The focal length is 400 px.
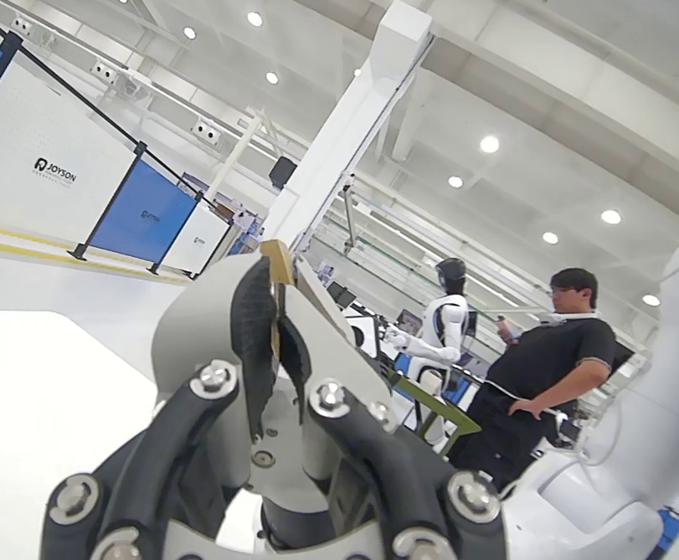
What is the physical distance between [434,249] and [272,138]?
9.891 feet

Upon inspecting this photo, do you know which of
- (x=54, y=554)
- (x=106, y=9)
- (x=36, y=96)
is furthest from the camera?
(x=106, y=9)

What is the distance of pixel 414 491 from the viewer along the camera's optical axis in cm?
7.3

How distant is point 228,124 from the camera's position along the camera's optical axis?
6220 millimetres

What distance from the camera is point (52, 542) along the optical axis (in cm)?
6.1

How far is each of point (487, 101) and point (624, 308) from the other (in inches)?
151.51

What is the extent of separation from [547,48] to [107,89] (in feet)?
19.88

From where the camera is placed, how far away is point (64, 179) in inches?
106.60

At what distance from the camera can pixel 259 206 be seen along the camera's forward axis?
20.290 feet

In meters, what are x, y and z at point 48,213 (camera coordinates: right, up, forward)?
(-2.184, 0.507, 2.744)

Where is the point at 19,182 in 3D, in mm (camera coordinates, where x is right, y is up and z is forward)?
(-2101, 657, 2371)

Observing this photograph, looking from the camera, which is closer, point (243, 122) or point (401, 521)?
point (401, 521)

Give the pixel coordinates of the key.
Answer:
(279, 264)

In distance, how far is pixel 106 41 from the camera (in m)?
6.01

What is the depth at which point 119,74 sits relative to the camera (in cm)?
599.9

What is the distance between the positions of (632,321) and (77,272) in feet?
23.29

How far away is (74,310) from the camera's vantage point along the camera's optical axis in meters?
2.26

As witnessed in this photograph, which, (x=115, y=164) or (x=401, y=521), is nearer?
(x=401, y=521)
